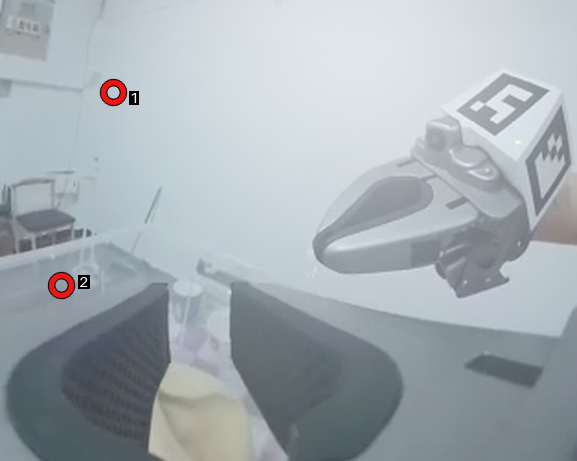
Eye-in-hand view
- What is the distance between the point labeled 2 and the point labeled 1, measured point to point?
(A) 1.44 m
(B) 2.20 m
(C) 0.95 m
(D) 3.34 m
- (B)
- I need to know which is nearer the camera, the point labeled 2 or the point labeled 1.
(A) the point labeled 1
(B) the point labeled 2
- (B)
